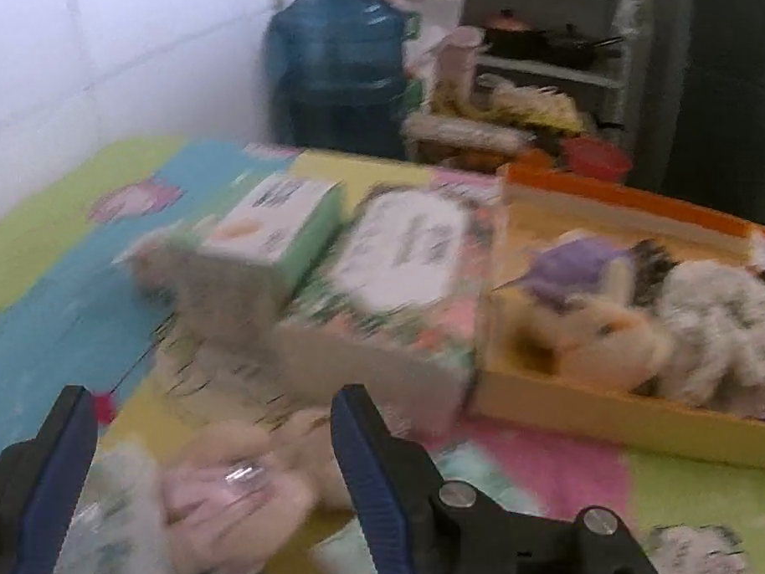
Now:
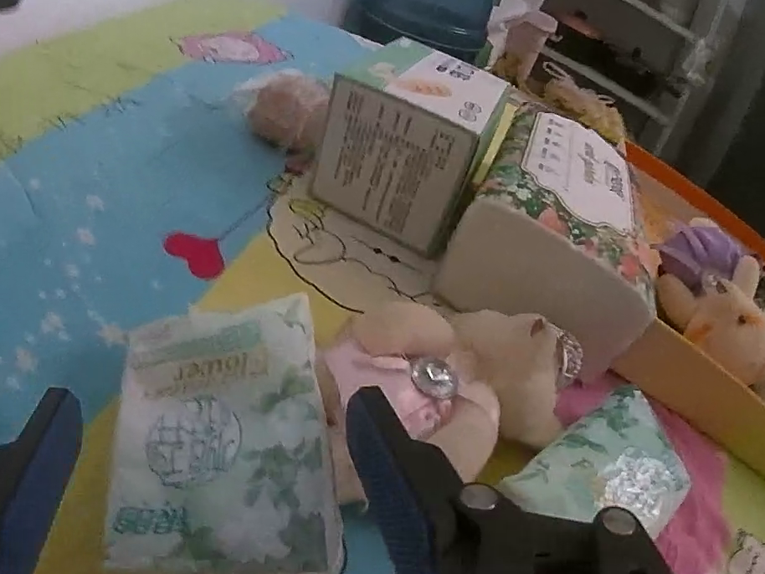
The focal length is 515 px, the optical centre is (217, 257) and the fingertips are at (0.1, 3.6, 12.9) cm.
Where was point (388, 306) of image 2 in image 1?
[212, 429]
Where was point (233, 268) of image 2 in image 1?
[122, 412]
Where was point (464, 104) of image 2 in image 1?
[270, 234]
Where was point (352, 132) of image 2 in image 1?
[191, 285]
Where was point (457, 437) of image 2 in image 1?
[263, 520]
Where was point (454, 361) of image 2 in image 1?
[272, 457]
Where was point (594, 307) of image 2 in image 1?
[405, 381]
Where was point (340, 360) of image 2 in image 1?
[176, 476]
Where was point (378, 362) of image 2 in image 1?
[200, 474]
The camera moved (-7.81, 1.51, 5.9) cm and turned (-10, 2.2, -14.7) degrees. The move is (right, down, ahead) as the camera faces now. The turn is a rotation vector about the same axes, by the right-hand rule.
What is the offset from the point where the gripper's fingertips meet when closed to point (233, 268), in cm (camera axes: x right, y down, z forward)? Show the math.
In image 1: (122, 412)
Lens distortion: small
With the camera's turn undone = (122, 412) rotated by (10, -2.2, 14.7) degrees = (81, 289)
Parallax in x = 81 - 233 = -152 px
Pixels from centre = 81 - 217 = -136 px
Depth = (focal length * move right - pixels from centre * move ahead) / parallax = (515 * (-7.81) - (-136) * 5.9) / (-152) = (-4022.15 - (-802.4)) / (-152) = -3219.75 / (-152) = 21.2 cm
Right of the camera = (x - centre x) * depth / focal length = (233 - 217) * 21.2 / 515 = 0.7 cm
Down from the camera = (y - centre y) * depth / focal length = (268 - 257) * 21.2 / 515 = 0.5 cm
From the fingertips = (right, down, depth) - fingertips = (0.7, 0.5, 21.2) - (0.1, 3.6, 12.9) = (0.6, -3.1, 8.3) cm
Would closing now pinch that exact spot? no
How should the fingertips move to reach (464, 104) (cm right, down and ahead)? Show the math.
In image 1: (270, 234)
Lens distortion: too large to triangulate
Estimated depth ~ 18.8 cm
Right of the camera ~ 10.2 cm
Down from the camera ~ -6.4 cm
From the fingertips = (right, down, depth) - fingertips = (10.2, -6.4, 18.8) - (0.1, 3.6, 12.9) = (10.1, -10.0, 5.9) cm
Would closing now pinch that exact spot? no
